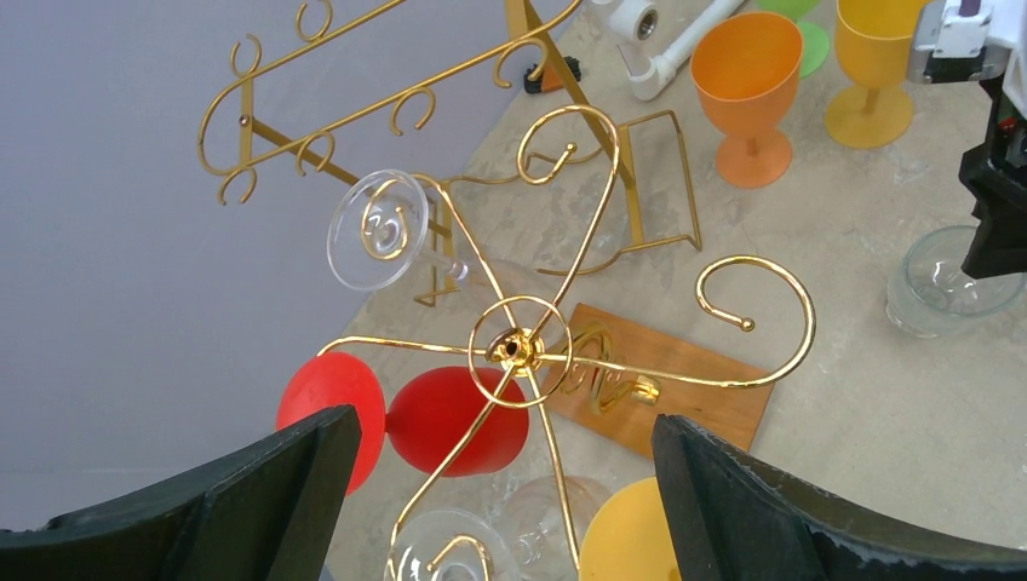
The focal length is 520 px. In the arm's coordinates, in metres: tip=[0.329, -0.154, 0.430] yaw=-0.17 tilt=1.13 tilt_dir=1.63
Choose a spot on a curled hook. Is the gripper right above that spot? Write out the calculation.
Curled hook: pixel (258, 49)
Spot straight below the gripper: (693, 410)
Offset right in the picture: about -0.263 m
Offset up in the picture: about 0.272 m
Picture right, in the arm's axes = (cos(yaw), sin(yaw)) = (cos(-0.17), sin(-0.17)) = (0.986, -0.169)
Picture up, in the arm's axes = (-sin(yaw), cos(yaw)) = (0.169, 0.986)
Move = offset right * picture right + offset up * picture up = -0.263 * (0.986, -0.169) + 0.272 * (0.169, 0.986) = (-0.213, 0.313) m
New position = tip + move = (0.329, -0.154) + (-0.213, 0.313) = (0.116, 0.159) m
Length of the move = sqrt((-0.213)^2 + 0.313^2) = 0.379 m
Lined up (within 0.02 m)? 0.379 >= 0.02, so no
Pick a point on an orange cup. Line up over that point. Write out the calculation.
Orange cup: pixel (746, 57)
Spot straight below the gripper: (693, 410)
Offset right in the picture: about 0.083 m
Offset up in the picture: about 0.297 m
Picture right, in the arm's axes = (cos(yaw), sin(yaw)) = (cos(-0.17), sin(-0.17)) = (0.986, -0.169)
Picture up, in the arm's axes = (-sin(yaw), cos(yaw)) = (0.169, 0.986)
Move = offset right * picture right + offset up * picture up = 0.083 * (0.986, -0.169) + 0.297 * (0.169, 0.986) = (0.132, 0.279) m
New position = tip + move = (0.329, -0.154) + (0.132, 0.279) = (0.461, 0.125) m
Length of the move = sqrt(0.132^2 + 0.279^2) = 0.309 m
Lined up before moving (within 0.02 m)? 0.309 >= 0.02, so no
